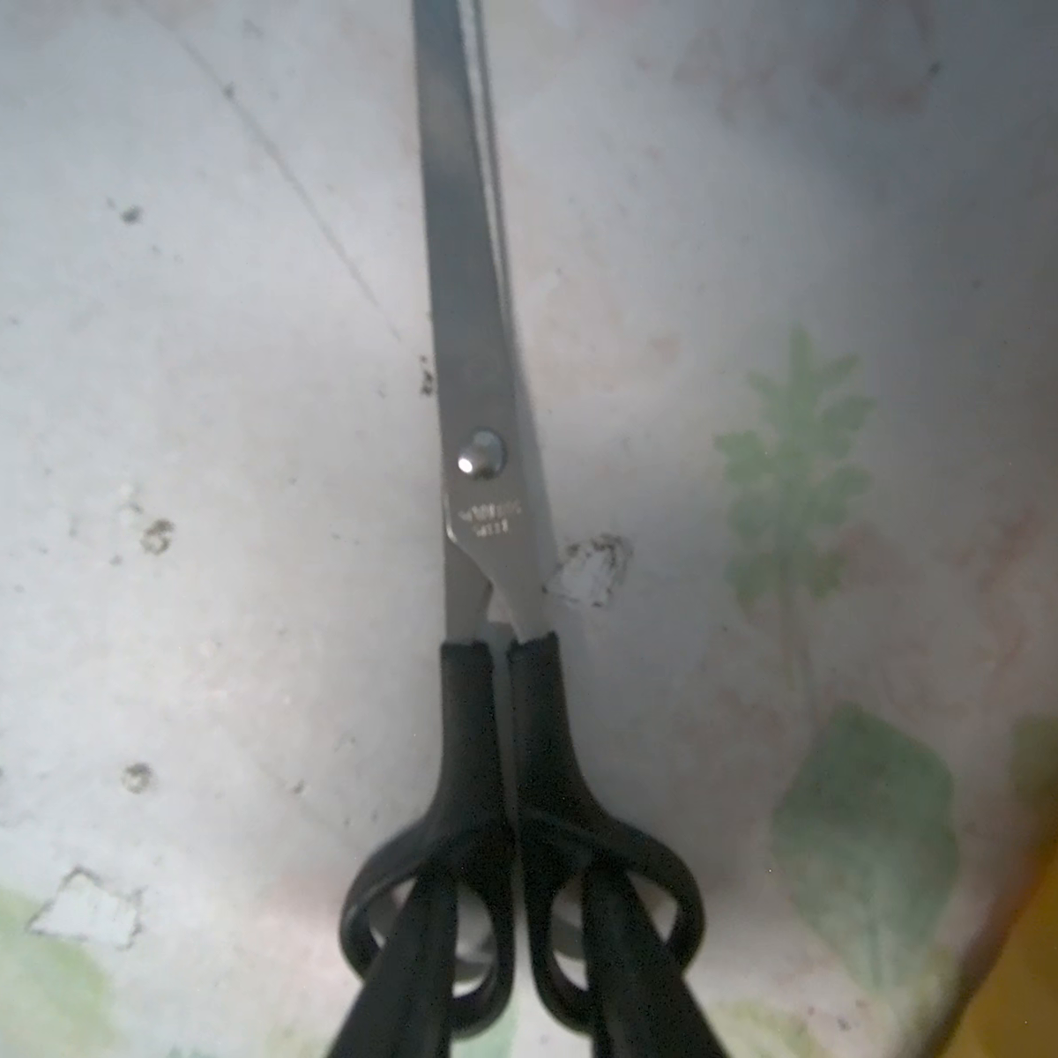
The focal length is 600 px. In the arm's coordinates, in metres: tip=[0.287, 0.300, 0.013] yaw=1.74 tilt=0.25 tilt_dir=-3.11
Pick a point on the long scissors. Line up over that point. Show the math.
Long scissors: pixel (581, 853)
Where the gripper would land: (506, 885)
Error right in the picture ≈ 0.010 m
Error up in the picture ≈ 0.010 m
Picture right, in the arm's axes = (cos(yaw), sin(yaw)) = (cos(1.74), sin(1.74)) = (-0.168, 0.986)
Picture up, in the arm's axes = (-sin(yaw), cos(yaw)) = (-0.986, -0.168)
Move = error right × picture right + error up × picture up = 0.010 × (-0.168, 0.986) + 0.010 × (-0.986, -0.168) = (-0.012, 0.008) m
Goal = tip + move = (0.287, 0.300) + (-0.012, 0.008) = (0.275, 0.308) m
Distance to move = √((-0.012)² + 0.008²) = 0.014 m
Lined up already (within 0.02 m)? 0.014 < 0.02, so yes
